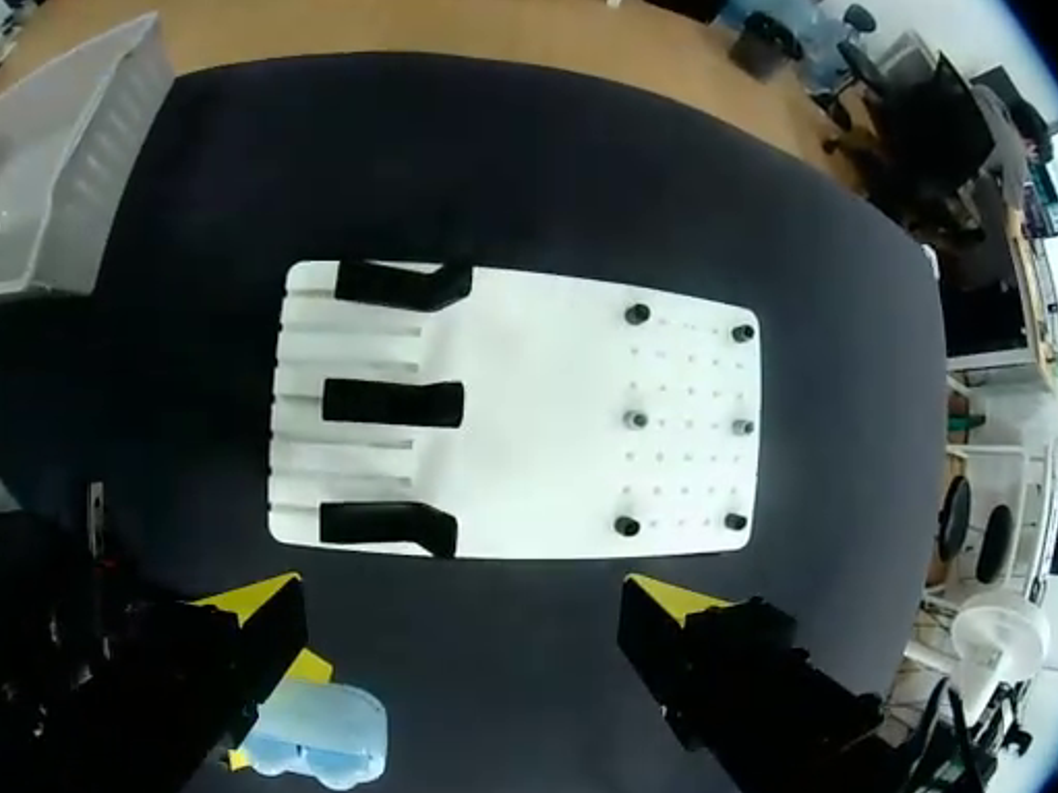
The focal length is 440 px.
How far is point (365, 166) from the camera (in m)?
0.229
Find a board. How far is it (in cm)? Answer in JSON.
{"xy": [531, 446], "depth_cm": 23.2}
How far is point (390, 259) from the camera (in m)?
0.231
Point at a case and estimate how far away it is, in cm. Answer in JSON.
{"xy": [319, 733], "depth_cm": 8.9}
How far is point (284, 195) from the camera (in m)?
0.225
